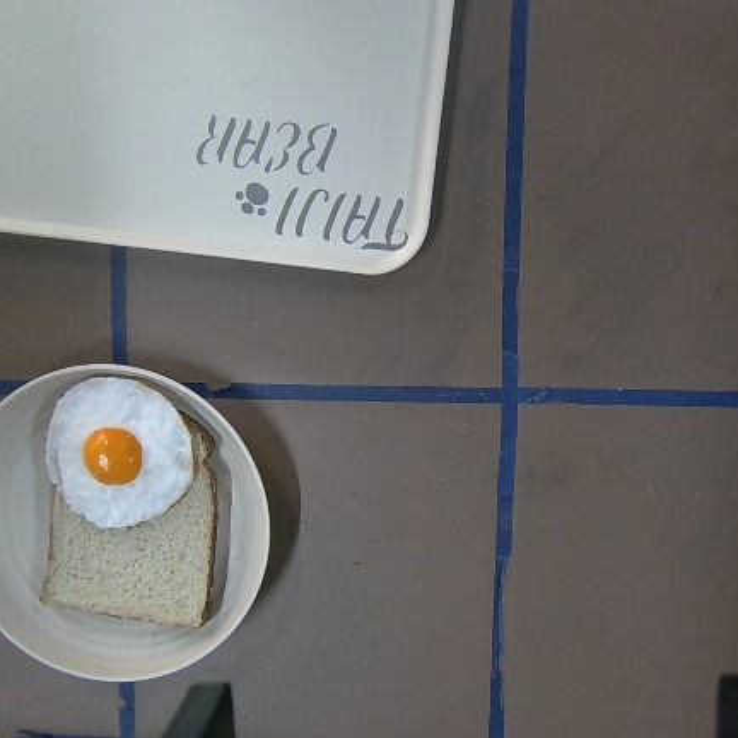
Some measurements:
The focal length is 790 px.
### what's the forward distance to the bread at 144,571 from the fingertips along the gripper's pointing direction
329 mm

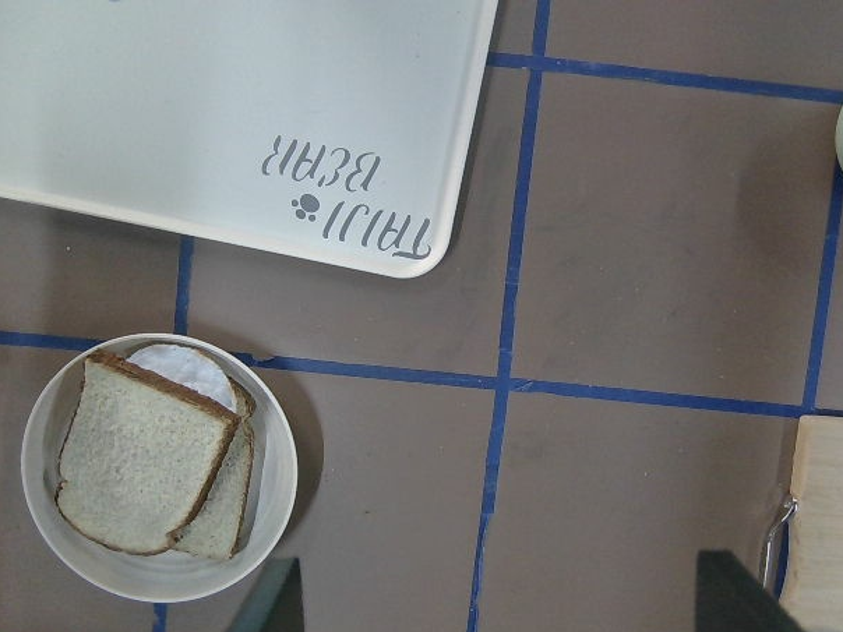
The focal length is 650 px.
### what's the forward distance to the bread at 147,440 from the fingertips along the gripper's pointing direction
284 mm

